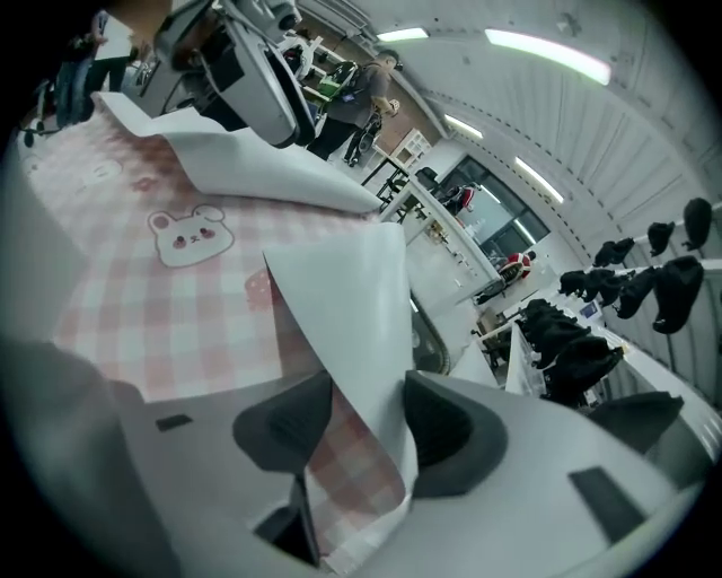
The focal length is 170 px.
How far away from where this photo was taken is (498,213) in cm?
360.4

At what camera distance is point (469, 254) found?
762 mm

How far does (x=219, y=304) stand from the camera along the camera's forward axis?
10.2cm

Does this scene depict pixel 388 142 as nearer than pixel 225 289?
No

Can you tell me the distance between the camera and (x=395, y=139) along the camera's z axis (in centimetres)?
385.6

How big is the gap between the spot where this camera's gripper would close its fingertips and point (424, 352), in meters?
0.137

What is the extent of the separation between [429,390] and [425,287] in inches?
80.88

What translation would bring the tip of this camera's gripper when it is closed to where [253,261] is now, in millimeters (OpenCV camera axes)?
(-101, -79, 33)

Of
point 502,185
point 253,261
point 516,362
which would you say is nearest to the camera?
point 253,261

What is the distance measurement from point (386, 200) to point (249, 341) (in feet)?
9.687

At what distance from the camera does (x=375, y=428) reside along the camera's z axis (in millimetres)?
91

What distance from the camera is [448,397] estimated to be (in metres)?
0.067

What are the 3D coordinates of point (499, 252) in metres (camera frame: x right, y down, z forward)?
(3.349, -0.963, 3.722)

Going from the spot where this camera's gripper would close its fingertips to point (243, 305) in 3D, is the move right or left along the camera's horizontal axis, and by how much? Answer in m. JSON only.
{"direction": "left", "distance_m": 0.091}

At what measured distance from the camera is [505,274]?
2.966m

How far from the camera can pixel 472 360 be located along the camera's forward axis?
53.01 inches

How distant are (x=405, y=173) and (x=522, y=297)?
142.78 inches

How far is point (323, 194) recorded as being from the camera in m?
0.237

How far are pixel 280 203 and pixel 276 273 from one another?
12.9 cm

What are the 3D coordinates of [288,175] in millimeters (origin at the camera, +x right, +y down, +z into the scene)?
(-103, -146, 181)

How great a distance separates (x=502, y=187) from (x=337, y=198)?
17.603ft

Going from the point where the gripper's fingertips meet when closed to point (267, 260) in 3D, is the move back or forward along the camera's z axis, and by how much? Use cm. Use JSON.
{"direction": "forward", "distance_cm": 4.3}

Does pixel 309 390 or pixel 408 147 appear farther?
pixel 408 147

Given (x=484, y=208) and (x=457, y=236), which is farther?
(x=484, y=208)

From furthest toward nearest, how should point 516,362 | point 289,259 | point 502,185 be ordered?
point 502,185 → point 516,362 → point 289,259

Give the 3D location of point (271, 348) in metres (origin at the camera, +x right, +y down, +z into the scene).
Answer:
(-0.071, 0.043, 0.110)

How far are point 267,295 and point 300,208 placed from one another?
163mm
